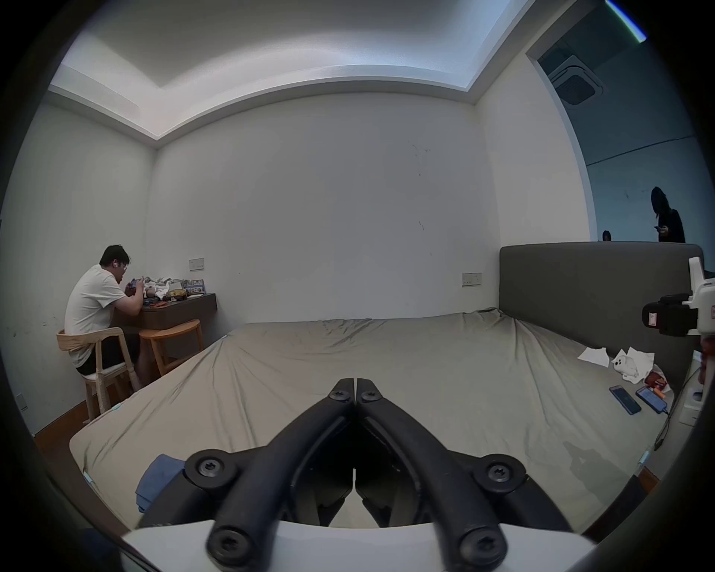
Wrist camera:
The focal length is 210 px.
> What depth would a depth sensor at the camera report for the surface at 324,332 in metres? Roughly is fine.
Around 1.2 meters.
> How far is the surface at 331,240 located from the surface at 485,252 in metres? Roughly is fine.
It's about 1.2 meters.
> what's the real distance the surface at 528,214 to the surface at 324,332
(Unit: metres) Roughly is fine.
Approximately 1.5 meters.
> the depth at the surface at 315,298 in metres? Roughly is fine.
I'd say 1.5 meters.
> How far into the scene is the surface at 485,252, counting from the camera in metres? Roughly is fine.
1.4 meters from the camera.
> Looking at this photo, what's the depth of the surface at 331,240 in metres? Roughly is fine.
That's 1.4 meters.
